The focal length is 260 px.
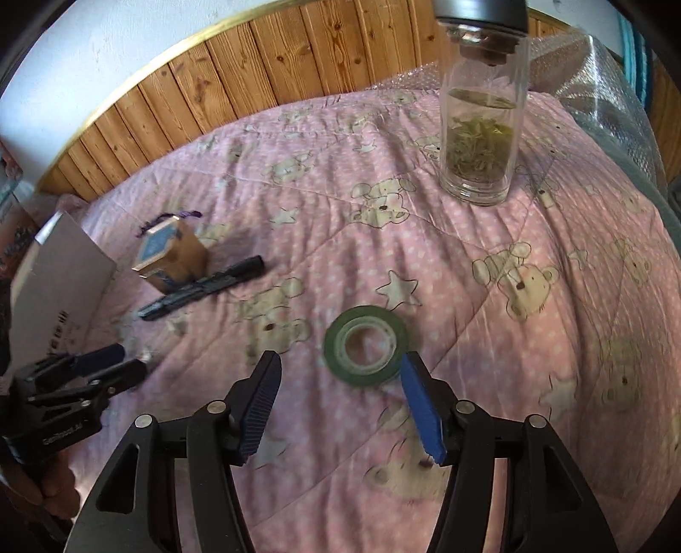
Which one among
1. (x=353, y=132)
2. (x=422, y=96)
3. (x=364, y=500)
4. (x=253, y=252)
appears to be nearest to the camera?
(x=364, y=500)

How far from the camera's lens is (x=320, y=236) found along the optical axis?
8.07 inches

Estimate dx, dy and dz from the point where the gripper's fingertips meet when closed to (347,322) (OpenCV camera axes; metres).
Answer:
(0.003, -0.017, 0.025)

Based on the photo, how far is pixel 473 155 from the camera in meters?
0.174

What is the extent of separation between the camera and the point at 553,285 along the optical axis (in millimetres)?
140

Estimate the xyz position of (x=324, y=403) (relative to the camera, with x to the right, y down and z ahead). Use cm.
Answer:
(-0.9, 6.5, 13.8)

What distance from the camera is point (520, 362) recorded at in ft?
0.406

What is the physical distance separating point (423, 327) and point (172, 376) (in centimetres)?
18.5

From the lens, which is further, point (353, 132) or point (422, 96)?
point (422, 96)

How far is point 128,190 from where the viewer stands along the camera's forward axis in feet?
1.395

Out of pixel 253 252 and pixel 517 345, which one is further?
pixel 253 252

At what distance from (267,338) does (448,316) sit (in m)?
0.117

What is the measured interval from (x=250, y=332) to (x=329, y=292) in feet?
0.202

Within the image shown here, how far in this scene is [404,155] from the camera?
0.246m

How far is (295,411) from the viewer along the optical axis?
0.452 ft

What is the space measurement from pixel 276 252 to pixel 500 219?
0.186 m

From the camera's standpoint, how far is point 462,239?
6.98 inches

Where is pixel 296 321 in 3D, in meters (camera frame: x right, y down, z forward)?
(-0.029, 0.022, 0.169)

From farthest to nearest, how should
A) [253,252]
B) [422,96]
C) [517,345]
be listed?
1. [422,96]
2. [253,252]
3. [517,345]

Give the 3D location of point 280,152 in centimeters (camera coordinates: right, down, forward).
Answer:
(-7.8, -17.8, 30.4)

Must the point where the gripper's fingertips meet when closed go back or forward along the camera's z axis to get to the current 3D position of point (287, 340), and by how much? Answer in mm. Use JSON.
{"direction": "forward", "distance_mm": 34}

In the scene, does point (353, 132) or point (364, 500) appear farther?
point (353, 132)

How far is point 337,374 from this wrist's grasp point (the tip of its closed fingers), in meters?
0.015

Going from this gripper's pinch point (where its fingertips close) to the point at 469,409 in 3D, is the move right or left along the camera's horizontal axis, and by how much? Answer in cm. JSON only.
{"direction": "right", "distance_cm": 4.2}

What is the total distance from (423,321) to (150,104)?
65.3 centimetres

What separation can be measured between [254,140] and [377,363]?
1.235ft

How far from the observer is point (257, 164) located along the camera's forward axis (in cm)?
29.9
